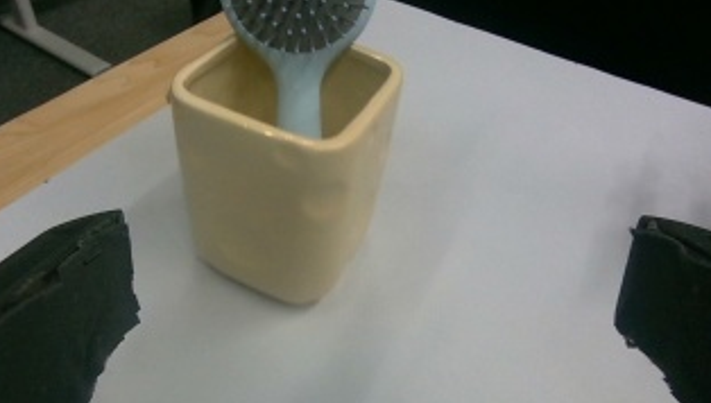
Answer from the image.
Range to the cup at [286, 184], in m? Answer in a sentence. In this image, the depth of the cup at [286, 184] is roughly 0.192 meters.
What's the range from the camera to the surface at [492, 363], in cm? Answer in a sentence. Looking through the camera, the surface at [492, 363] is about 25.2 centimeters away.
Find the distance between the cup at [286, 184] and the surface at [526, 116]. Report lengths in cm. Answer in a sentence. The straight-line distance between the cup at [286, 184] and the surface at [526, 116] is 28.9 centimeters.
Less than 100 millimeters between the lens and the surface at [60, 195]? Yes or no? no
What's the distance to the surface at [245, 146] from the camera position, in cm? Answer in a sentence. Along the camera's viewing axis, the surface at [245, 146] is 18.7 centimeters out.
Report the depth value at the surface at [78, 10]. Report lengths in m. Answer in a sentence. The z-distance from the camera to the surface at [78, 10] is 1.708 meters.
